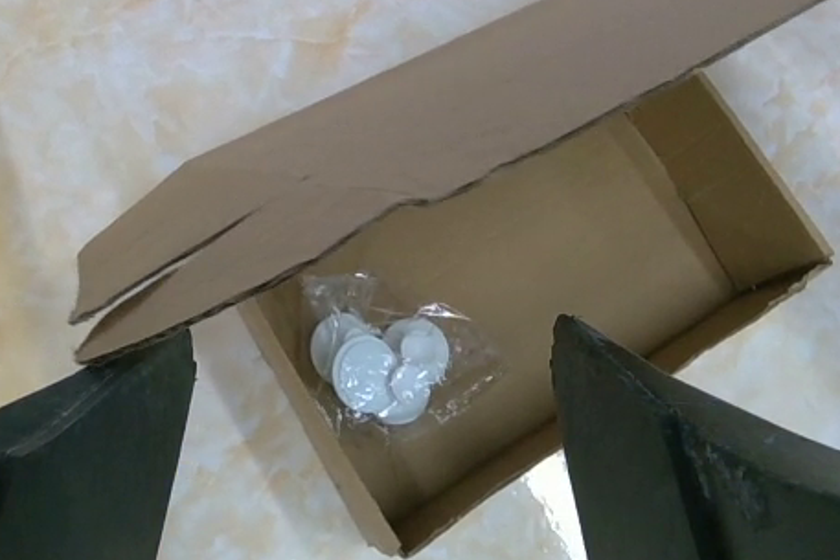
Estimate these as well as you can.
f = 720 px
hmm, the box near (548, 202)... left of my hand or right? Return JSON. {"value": "right"}
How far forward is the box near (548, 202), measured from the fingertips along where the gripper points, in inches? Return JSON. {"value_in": 7.8}
